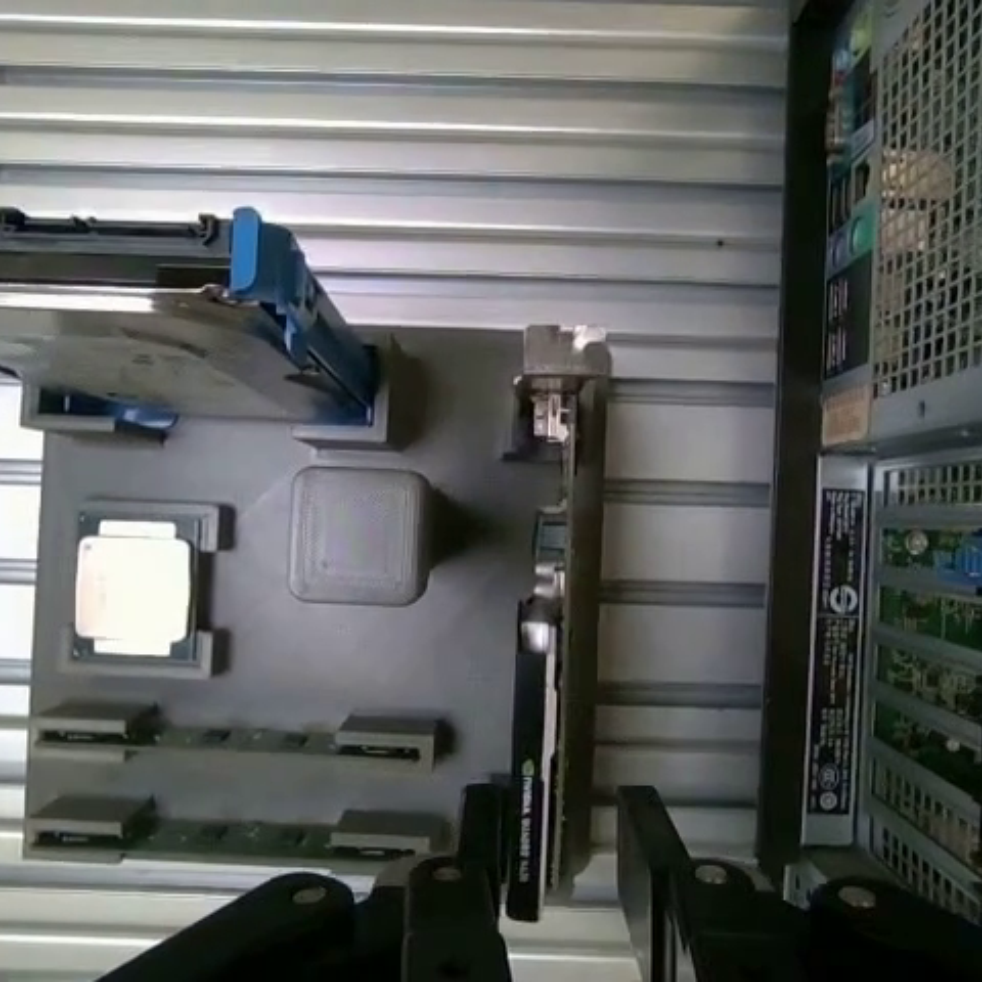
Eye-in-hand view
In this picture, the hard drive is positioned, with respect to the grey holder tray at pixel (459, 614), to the left.
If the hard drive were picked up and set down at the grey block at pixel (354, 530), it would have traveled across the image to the right.
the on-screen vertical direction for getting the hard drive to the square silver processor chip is down
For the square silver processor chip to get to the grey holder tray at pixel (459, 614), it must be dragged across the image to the right.
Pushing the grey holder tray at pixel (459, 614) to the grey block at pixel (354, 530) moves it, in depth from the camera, closer
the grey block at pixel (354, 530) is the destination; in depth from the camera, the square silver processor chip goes closer
